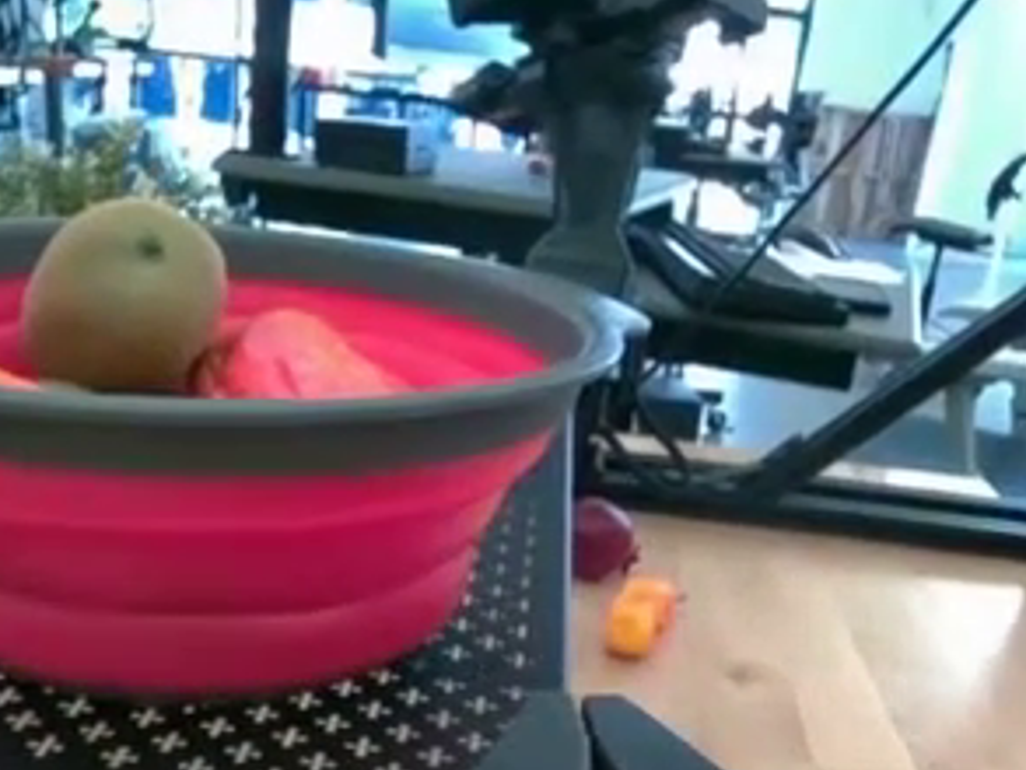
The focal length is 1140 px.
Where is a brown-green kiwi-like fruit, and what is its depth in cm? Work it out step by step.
Pixel: (127, 278)
Opposite edges: (26, 295), (222, 295)
Span in pixels = 222 - 26 = 196 px
Physical span ≈ 4.9 cm
Distance = focal length × physical span / span in pixels = 1140 × 4.9 / 196 = 28.5 cm
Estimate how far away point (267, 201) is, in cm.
134.7
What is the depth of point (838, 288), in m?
1.304
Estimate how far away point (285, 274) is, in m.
0.363
